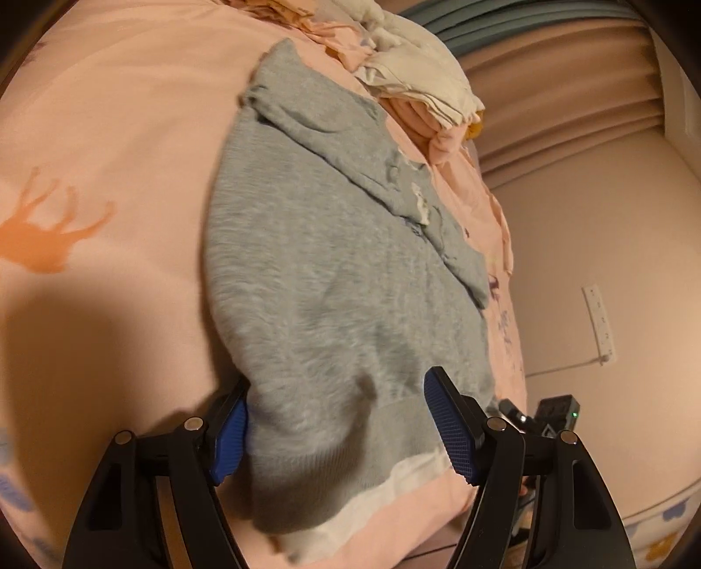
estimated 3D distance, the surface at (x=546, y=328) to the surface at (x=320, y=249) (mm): 1401
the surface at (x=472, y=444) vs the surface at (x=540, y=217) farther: surface at (x=540, y=217)
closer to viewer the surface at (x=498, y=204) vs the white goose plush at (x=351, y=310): not in frame
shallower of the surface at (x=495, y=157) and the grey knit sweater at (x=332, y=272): grey knit sweater at (x=332, y=272)
